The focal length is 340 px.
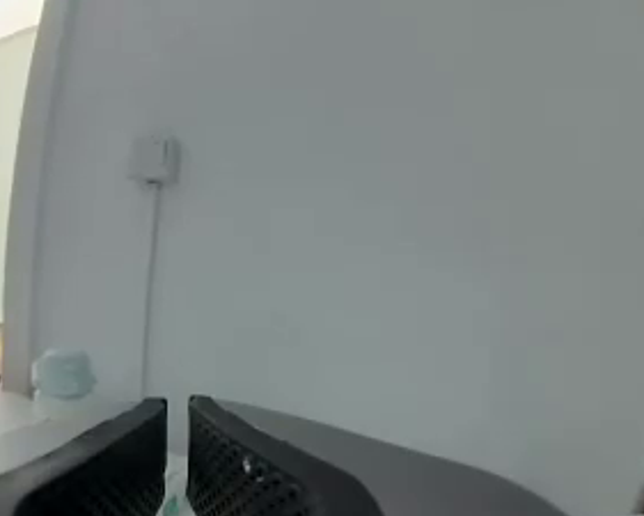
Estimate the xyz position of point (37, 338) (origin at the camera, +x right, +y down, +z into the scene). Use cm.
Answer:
(-59.1, 19.5, 56.7)

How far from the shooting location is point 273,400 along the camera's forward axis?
0.572 meters

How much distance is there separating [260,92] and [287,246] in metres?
0.274

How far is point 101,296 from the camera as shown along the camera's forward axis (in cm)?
57.1

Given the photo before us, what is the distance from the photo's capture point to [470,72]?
0.582 meters

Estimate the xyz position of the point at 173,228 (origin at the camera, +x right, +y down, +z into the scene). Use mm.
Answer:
(-258, -52, 574)

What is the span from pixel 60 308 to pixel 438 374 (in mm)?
715

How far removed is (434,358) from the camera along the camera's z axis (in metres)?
0.579

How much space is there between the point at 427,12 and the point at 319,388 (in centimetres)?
67.0

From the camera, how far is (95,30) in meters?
0.571

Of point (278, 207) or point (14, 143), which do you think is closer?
point (278, 207)

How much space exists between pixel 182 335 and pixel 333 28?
0.614m

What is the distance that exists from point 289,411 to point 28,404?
20.93 inches

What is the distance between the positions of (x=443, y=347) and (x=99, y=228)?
0.647 metres

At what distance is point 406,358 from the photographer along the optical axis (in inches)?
22.75

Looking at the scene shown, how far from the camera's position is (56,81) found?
0.563 metres

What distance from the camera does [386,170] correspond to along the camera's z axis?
0.578 metres

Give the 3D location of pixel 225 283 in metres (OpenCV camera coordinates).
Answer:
(-0.158, 0.044, 0.574)

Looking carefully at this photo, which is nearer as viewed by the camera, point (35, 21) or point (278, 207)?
point (278, 207)

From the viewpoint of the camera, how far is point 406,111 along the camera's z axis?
1.900 ft
